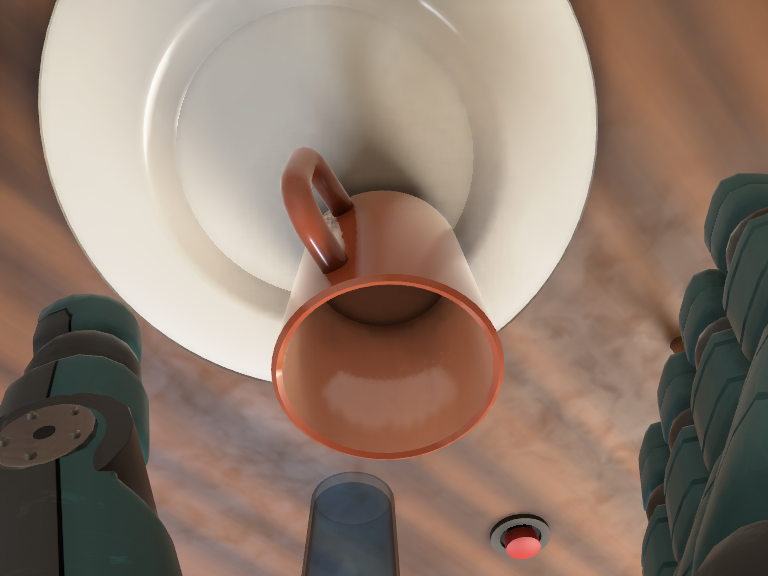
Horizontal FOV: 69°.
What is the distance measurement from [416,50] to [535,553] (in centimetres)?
36.5

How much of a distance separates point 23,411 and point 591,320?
295 mm

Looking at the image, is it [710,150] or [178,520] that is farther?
[178,520]

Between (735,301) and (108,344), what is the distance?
0.495 ft

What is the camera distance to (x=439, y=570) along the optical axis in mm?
448

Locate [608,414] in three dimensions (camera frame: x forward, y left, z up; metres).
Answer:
(0.370, -0.150, -0.084)

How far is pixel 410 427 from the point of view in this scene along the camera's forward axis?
0.770ft

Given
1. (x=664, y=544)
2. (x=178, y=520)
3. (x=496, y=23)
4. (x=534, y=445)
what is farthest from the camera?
(x=178, y=520)

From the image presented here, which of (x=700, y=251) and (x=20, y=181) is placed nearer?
(x=20, y=181)

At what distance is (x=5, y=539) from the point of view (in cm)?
8.8

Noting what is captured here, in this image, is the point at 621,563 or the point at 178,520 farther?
the point at 621,563

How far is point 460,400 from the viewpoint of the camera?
0.753 ft

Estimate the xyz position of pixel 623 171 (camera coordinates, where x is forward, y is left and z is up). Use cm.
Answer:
(28.8, -12.4, 6.0)

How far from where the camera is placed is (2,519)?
0.302 ft

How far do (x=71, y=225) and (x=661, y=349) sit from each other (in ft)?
1.12

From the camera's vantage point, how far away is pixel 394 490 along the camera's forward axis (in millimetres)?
401

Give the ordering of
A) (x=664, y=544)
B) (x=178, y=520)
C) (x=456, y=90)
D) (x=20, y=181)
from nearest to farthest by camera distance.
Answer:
(x=664, y=544)
(x=456, y=90)
(x=20, y=181)
(x=178, y=520)

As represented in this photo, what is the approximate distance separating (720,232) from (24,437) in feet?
0.53

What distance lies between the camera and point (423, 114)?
26.6 cm

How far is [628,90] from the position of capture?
268 mm

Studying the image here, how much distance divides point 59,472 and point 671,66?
0.950ft

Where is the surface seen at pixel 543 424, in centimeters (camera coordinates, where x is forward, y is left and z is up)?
(37.3, -10.7, -9.2)

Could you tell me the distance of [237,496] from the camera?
0.40 m
